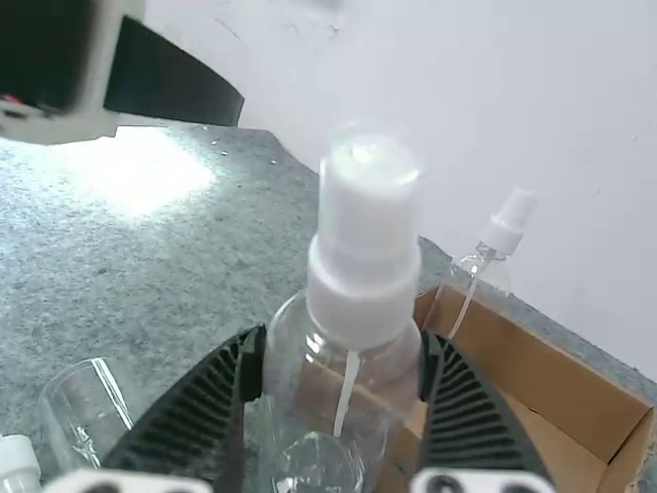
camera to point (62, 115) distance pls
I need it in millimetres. Around 112 millimetres.
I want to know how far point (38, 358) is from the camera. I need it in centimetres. Depth: 25.8 centimetres.
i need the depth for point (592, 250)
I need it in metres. 0.432 metres from the camera.
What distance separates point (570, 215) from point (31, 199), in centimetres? They're about 48.6 centimetres apart.
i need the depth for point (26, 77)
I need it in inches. Roughly 4.1 inches.
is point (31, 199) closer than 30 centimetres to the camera No
